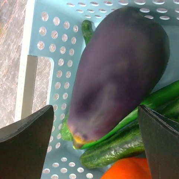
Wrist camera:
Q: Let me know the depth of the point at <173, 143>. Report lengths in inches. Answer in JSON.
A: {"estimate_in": 3.0}
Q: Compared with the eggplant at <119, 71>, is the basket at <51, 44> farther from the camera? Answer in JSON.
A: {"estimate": true}
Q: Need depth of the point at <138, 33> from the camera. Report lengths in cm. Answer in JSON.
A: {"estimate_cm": 11.5}
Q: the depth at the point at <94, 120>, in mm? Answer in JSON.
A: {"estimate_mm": 142}
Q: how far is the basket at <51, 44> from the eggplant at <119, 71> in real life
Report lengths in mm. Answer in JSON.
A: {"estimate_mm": 95}
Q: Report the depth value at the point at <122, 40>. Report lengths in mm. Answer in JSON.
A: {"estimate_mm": 119}
